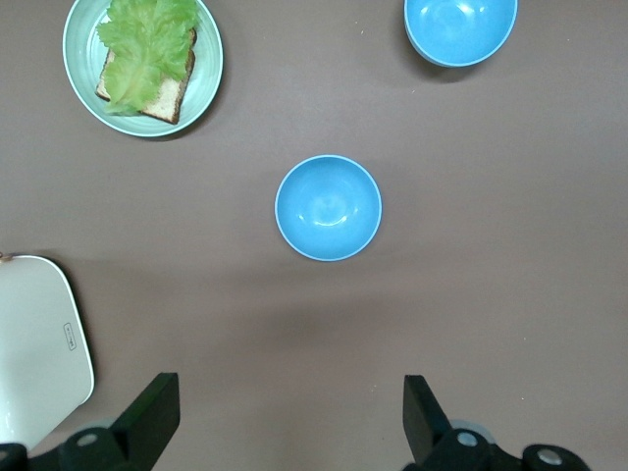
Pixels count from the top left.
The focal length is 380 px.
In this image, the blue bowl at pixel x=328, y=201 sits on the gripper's right.
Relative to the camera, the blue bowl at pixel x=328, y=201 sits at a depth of 52 centimetres.
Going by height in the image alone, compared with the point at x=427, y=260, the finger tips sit lower.
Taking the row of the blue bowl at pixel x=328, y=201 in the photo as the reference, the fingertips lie below it.
